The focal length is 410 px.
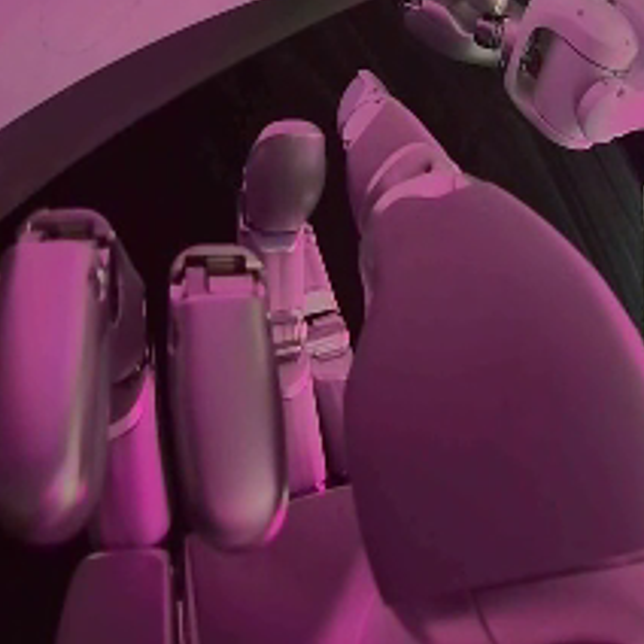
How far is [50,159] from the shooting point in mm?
257

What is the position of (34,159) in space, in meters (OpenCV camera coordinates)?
(-0.202, -0.080, 0.241)

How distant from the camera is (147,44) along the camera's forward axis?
235 mm

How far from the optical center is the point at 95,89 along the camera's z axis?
0.240m

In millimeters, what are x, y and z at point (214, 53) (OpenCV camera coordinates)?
(-105, -191, 336)

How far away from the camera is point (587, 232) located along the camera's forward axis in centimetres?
168.4

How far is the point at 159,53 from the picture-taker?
0.875ft

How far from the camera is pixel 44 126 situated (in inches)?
8.79

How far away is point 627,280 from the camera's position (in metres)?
1.910

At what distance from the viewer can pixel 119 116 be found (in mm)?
294

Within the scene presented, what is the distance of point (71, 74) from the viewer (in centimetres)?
19.9
